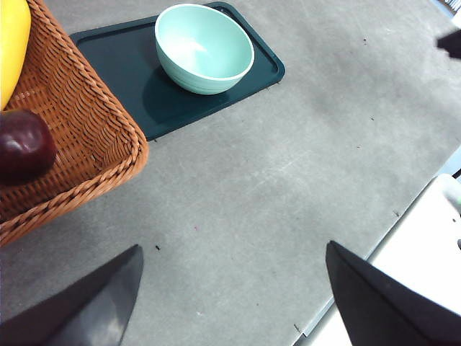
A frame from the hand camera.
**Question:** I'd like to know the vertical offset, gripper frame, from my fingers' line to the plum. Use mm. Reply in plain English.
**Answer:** A correction of 2 millimeters up.

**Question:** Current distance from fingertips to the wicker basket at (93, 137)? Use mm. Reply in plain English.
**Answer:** Something like 252 millimeters.

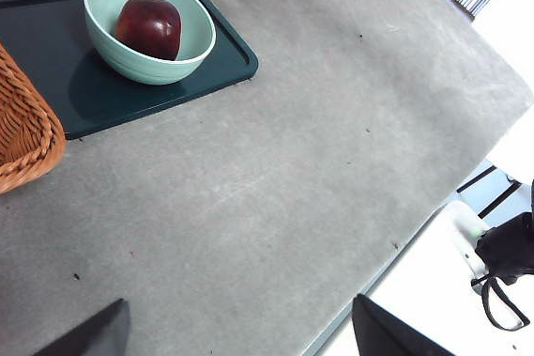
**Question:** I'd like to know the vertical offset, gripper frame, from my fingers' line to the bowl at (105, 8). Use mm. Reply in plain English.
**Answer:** A correction of 104 millimeters up.

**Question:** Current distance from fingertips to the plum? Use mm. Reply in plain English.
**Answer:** Something like 334 millimeters.

